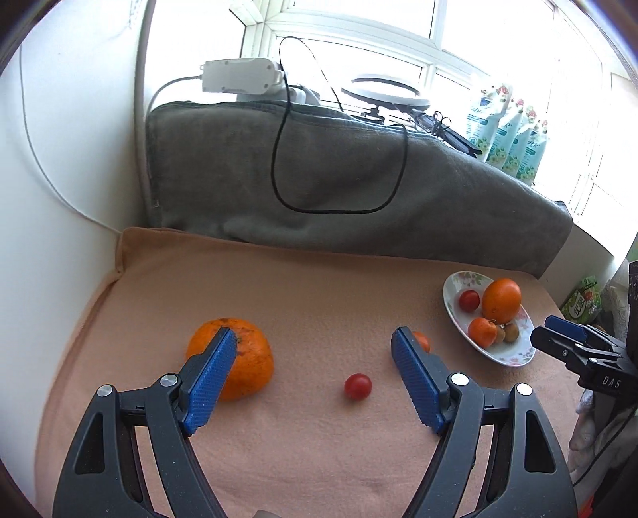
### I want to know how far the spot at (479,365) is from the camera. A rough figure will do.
about 23 centimeters

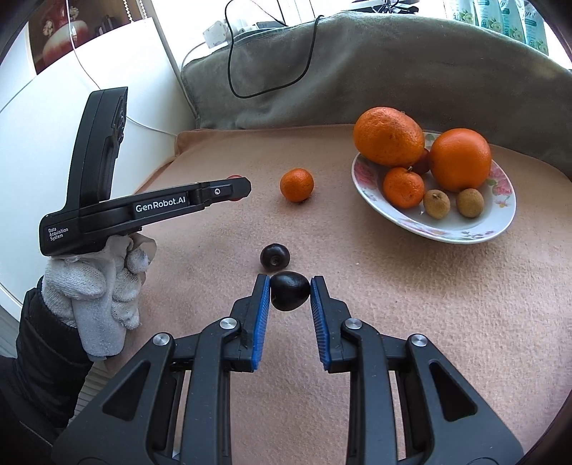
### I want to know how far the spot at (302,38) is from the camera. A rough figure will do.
about 23 centimeters

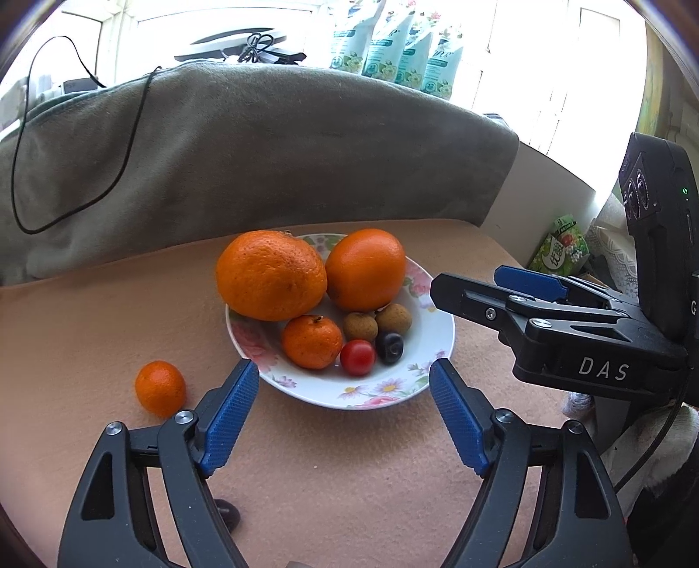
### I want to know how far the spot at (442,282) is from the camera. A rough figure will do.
about 12 centimeters

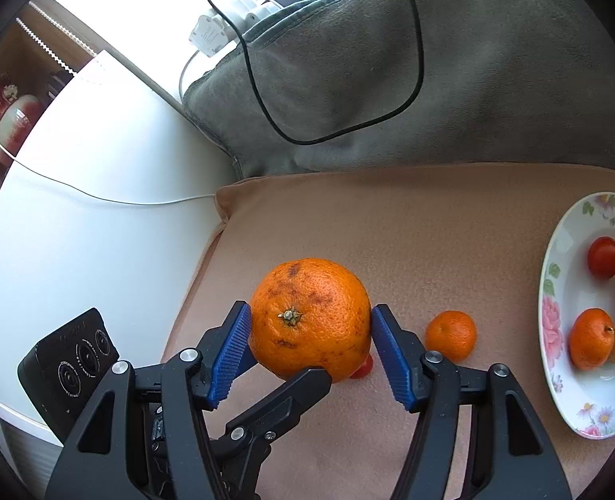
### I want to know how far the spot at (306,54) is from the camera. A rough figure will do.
about 15 centimeters

